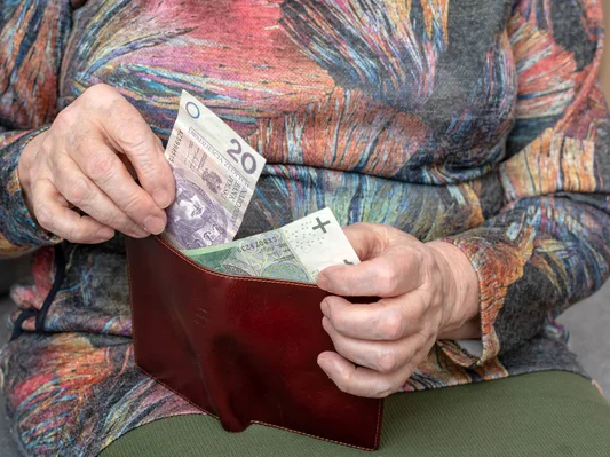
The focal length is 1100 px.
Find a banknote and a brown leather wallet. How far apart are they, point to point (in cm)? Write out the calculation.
Banknote: pixel (284, 250), depth ≈ 68.3 cm
Brown leather wallet: pixel (240, 346), depth ≈ 68.9 cm
Difference in the image plane ≈ 6.6 cm
Depth difference = 68.9 − 68.3 = 0.6 cm
Total distance = √(difference in the image plane² + depth difference²) = √(6.6² + 0.6²) = 6.6 cm
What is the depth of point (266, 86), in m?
0.76
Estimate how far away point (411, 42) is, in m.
0.79
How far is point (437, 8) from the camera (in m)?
0.80
